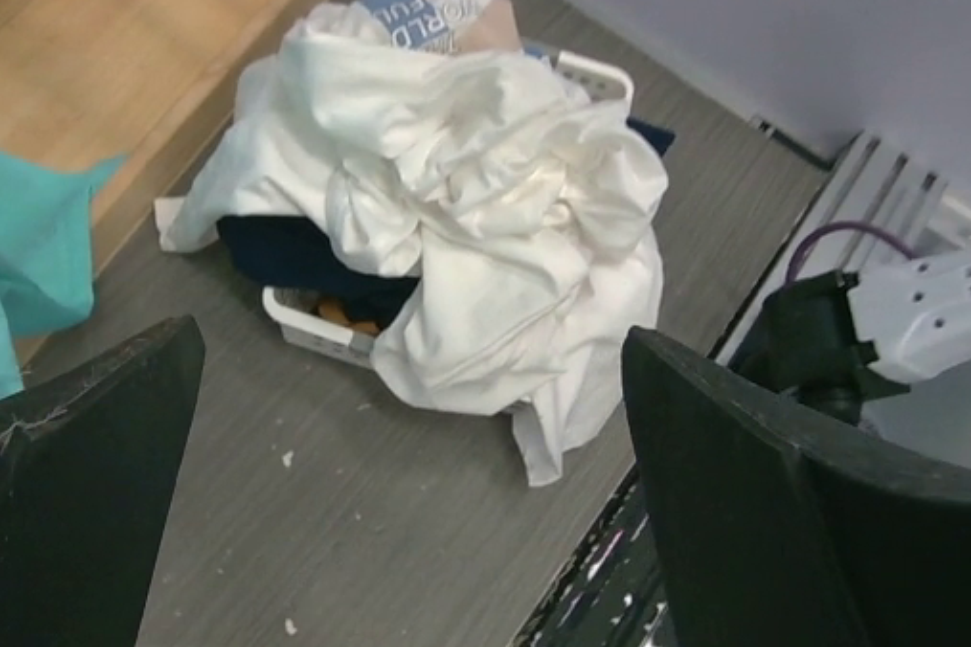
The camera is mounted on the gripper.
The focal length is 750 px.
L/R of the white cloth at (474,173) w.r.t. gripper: Right.
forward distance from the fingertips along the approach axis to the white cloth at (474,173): 22.0 centimetres.
